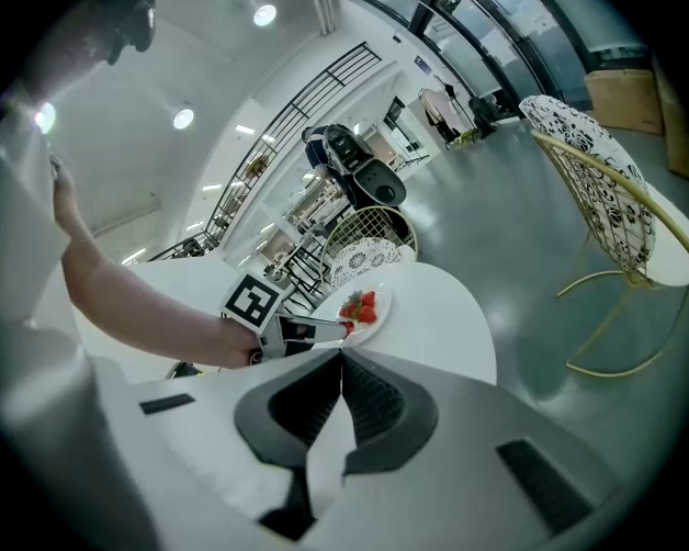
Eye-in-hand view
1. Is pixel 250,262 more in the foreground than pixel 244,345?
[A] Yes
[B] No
B
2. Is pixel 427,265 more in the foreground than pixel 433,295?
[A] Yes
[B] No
B
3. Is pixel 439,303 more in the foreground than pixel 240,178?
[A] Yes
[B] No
A
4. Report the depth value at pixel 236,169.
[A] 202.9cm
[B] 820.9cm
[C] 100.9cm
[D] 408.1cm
D
